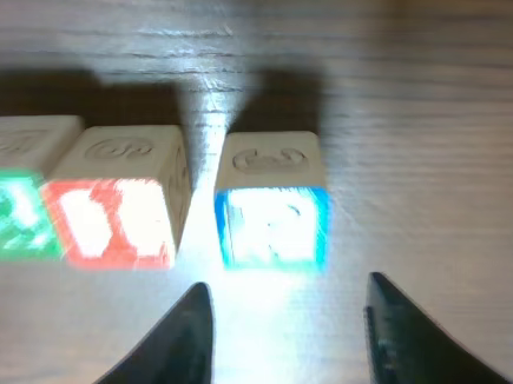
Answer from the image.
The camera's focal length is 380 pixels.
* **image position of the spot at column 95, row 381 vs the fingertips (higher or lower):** lower
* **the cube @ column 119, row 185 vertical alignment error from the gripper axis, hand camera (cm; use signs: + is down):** -3
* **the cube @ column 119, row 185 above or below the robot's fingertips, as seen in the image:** above
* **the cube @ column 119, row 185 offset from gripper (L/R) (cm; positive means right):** -4
